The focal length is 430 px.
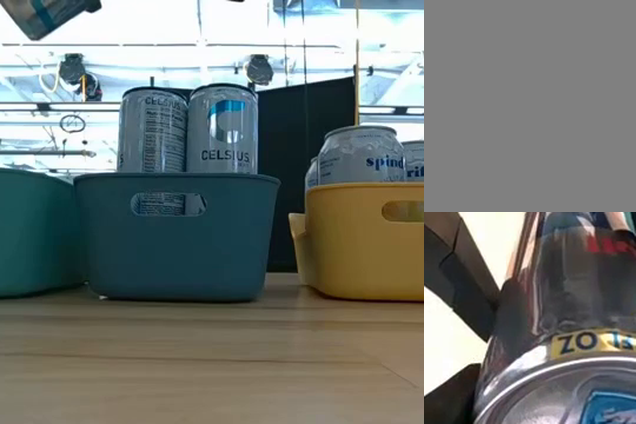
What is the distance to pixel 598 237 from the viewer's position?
0.119 meters

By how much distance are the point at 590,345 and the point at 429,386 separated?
40.3 cm

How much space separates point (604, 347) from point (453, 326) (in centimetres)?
40.0

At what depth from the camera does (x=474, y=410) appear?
8.0 centimetres

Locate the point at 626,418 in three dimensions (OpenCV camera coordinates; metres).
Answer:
(0.018, 0.019, 0.080)

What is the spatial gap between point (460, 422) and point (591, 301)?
0.036 metres

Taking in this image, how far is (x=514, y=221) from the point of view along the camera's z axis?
0.469 meters

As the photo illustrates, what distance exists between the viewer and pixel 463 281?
5.06 inches

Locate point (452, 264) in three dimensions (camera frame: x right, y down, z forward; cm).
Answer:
(-2.2, -1.6, 12.4)

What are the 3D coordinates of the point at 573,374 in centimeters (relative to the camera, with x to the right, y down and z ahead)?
(0.8, 1.0, 7.7)

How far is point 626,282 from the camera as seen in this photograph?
0.098 meters

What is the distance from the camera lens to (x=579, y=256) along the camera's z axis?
10.9 centimetres

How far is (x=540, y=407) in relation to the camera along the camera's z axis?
0.081 metres

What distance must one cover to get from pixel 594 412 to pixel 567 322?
0.018 metres

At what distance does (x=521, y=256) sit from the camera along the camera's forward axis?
13.1 cm

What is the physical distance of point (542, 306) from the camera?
93 mm
